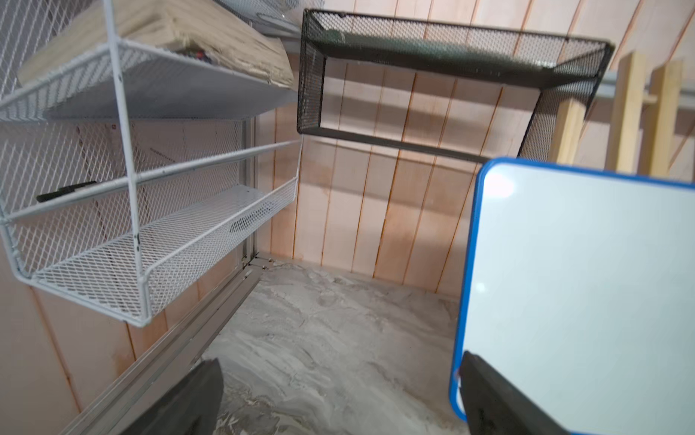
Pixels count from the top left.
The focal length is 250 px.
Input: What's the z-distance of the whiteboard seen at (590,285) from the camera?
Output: Roughly 18.8 centimetres from the viewpoint.
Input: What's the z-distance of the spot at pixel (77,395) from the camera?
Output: Roughly 26.0 centimetres from the viewpoint.
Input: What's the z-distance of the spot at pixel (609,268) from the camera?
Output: Roughly 18.8 centimetres from the viewpoint.
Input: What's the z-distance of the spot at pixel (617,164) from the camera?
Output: Roughly 23.7 centimetres from the viewpoint.
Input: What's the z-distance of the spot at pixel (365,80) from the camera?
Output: Roughly 48.8 centimetres from the viewpoint.
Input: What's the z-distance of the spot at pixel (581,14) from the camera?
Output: Roughly 42.6 centimetres from the viewpoint.
